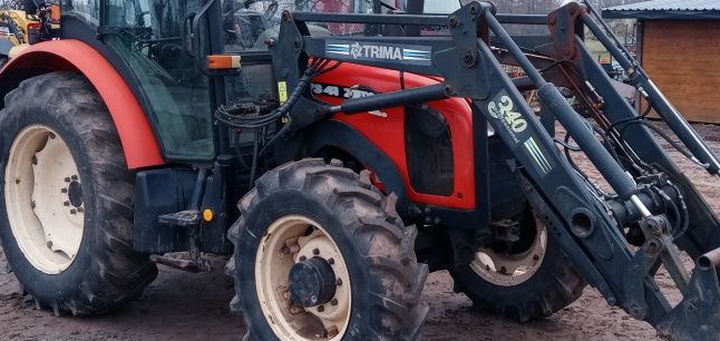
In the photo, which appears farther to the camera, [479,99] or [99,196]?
[99,196]

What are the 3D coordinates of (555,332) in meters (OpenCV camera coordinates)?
(1.12, 0.93, 5.71)

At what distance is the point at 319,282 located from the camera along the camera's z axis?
15.0ft

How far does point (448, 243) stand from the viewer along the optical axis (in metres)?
5.26

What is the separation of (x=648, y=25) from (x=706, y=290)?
658 inches

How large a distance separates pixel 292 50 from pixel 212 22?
0.49 meters

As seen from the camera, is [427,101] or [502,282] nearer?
[427,101]

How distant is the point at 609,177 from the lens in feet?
13.9

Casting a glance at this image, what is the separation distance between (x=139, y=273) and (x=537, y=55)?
8.22ft

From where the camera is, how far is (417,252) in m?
5.19

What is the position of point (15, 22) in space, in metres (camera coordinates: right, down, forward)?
(-6.71, -2.88, 19.63)

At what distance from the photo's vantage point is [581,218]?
419 centimetres

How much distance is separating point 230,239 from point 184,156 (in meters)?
0.78

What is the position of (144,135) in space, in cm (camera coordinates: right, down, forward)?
(-117, -19, 550)

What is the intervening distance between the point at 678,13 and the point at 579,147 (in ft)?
50.3

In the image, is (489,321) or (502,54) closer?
(502,54)

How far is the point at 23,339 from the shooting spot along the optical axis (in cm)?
556

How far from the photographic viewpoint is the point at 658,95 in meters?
5.06

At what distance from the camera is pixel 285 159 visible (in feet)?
17.3

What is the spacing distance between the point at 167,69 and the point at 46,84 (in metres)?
0.83

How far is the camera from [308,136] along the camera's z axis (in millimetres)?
5211
